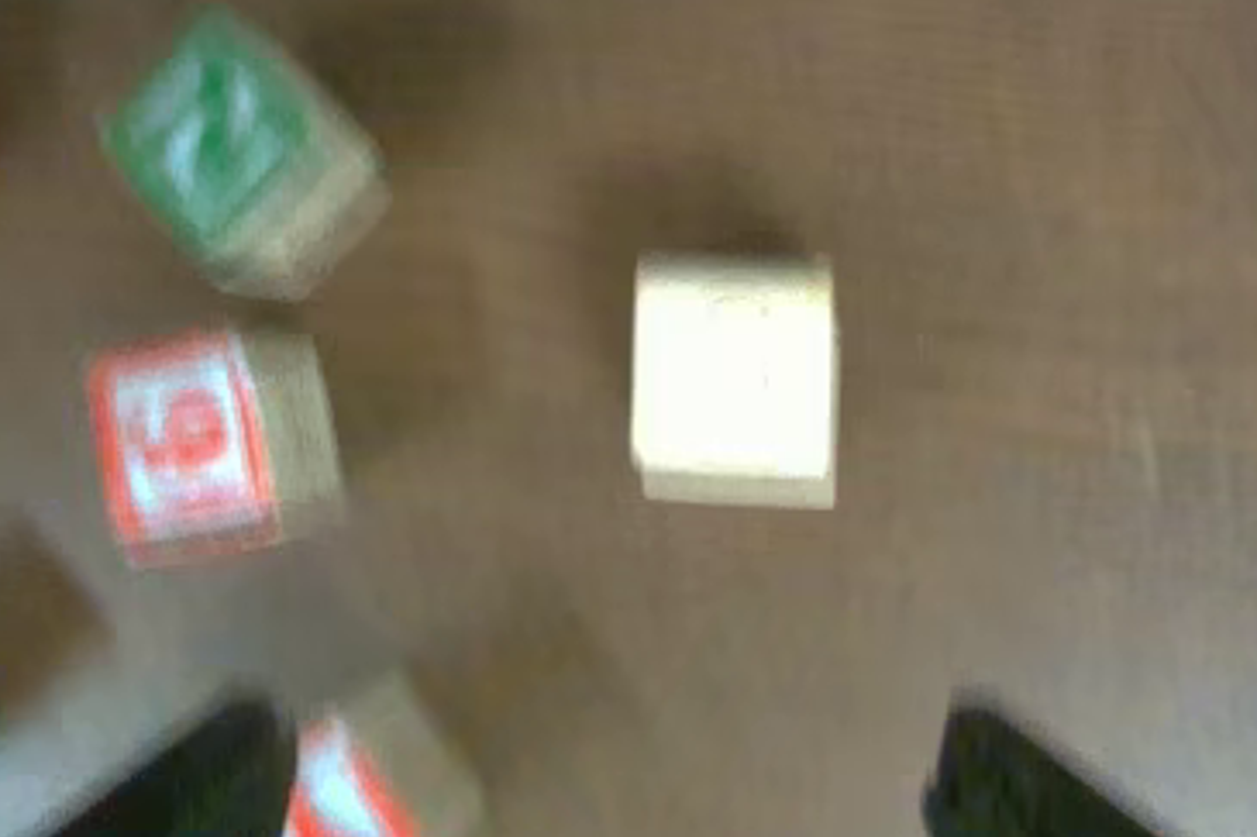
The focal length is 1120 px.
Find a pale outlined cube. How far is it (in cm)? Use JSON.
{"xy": [731, 404], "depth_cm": 17.7}
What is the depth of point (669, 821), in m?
0.204
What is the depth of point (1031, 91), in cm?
20.3
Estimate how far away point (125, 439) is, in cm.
19.3
